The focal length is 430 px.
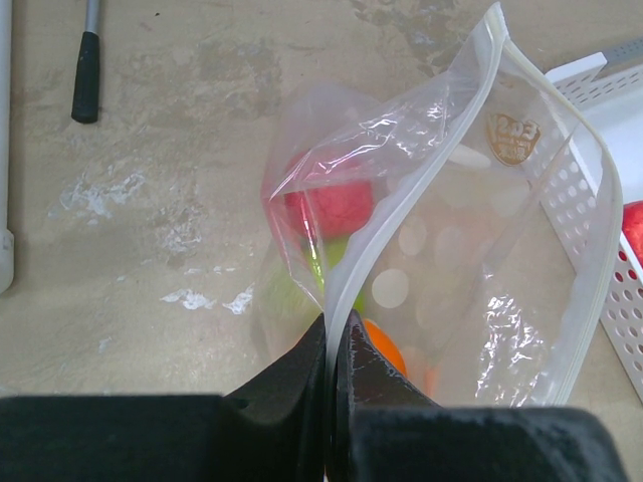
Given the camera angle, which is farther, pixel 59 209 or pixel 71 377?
pixel 59 209

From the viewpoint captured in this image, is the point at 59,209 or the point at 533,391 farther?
the point at 59,209

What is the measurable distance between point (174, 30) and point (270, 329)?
0.932ft

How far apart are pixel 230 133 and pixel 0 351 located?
0.801ft

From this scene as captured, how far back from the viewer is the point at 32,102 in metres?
0.389

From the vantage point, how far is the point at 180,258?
36.2cm

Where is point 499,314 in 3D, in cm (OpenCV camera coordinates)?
(15.1, 6.3, 35.2)

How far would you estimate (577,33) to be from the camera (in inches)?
16.19

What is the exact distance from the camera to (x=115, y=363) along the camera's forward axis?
0.345 meters

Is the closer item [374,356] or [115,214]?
[374,356]

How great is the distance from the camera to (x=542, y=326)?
34.9 cm

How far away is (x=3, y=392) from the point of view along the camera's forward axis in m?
0.340

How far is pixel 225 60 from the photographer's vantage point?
40.0 cm

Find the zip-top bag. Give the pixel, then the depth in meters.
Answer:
[478,252], 0.365 meters

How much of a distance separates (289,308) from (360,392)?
27.8 centimetres

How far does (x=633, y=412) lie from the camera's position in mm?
334

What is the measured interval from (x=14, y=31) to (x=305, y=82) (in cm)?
25.6

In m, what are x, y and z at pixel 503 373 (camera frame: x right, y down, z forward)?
(0.150, 0.109, 0.340)
